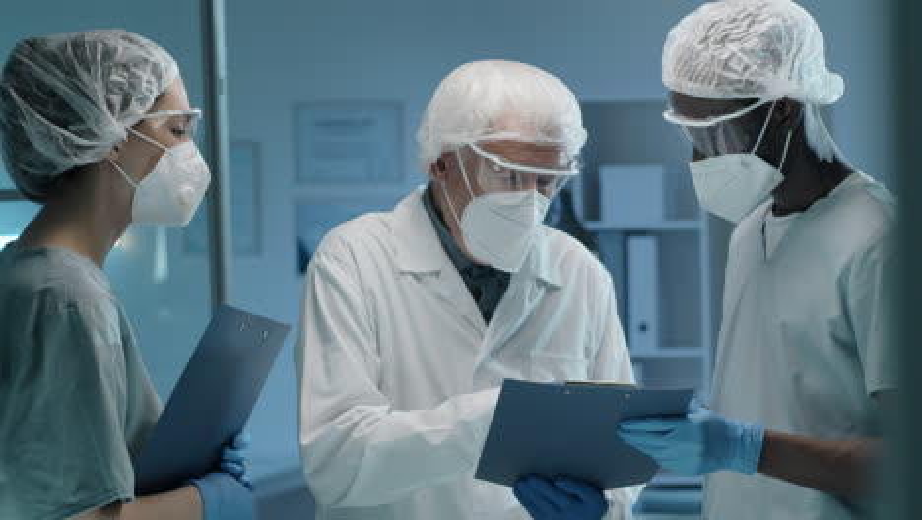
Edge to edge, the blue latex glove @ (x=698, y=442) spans 0.09 meters.
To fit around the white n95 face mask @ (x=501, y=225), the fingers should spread 0.11 meters.
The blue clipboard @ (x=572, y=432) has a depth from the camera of 2.02 meters.
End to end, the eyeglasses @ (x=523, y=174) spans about 0.17 meters.
